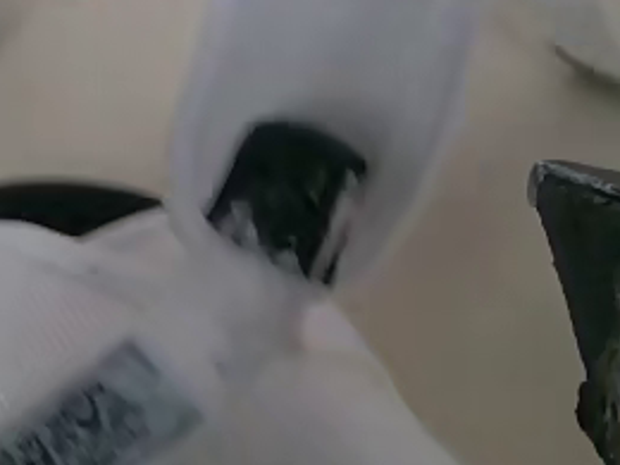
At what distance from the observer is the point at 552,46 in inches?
8.06

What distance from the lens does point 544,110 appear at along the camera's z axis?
7.77 inches

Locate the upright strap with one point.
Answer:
(351, 1)

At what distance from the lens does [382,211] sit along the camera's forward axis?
0.410ft

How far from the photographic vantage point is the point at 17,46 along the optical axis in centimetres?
24.1

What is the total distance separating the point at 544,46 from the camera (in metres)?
0.205

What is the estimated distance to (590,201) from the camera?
0.314ft
